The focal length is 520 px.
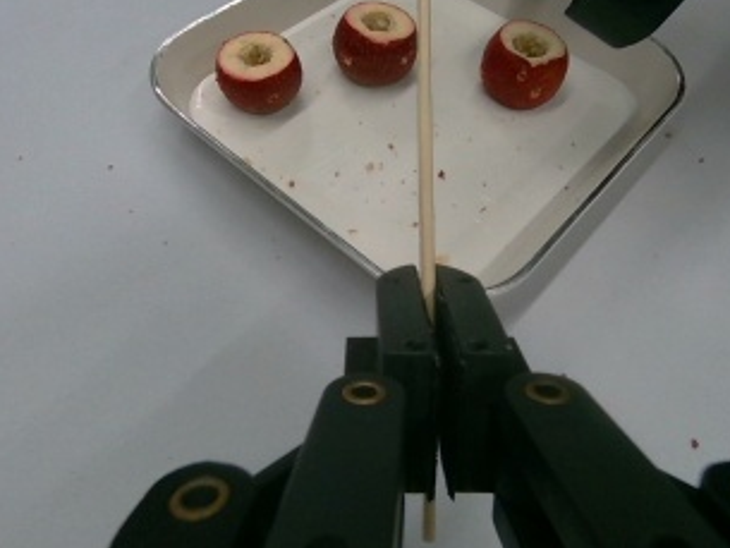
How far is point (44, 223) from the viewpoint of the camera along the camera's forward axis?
0.17 meters

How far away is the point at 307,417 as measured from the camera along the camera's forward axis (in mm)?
137

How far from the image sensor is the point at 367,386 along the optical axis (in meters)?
0.07

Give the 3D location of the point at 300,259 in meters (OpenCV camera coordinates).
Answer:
(-0.020, -0.004, 0.163)

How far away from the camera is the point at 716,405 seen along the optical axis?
0.464 ft

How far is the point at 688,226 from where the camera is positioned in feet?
0.57

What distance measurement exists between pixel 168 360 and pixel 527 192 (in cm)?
12.5

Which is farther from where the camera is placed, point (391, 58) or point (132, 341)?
point (391, 58)

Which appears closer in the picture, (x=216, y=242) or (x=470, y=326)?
(x=470, y=326)

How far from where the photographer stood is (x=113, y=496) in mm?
126

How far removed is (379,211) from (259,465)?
8.5 cm

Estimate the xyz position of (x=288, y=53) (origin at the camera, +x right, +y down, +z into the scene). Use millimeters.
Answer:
(-26, -76, 180)

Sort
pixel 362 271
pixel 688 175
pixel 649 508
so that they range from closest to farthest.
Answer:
pixel 649 508 → pixel 362 271 → pixel 688 175

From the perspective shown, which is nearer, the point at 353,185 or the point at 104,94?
the point at 353,185

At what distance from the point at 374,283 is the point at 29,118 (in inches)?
5.65

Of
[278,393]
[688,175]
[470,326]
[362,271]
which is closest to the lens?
[470,326]

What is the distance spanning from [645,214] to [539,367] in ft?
0.24

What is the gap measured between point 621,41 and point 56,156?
187 millimetres

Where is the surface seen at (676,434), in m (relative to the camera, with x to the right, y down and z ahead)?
(0.083, 0.043, 0.137)

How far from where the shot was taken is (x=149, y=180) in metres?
0.18

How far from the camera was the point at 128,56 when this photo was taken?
0.21 meters

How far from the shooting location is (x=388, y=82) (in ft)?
0.65

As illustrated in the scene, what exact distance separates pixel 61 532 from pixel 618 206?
0.617 feet
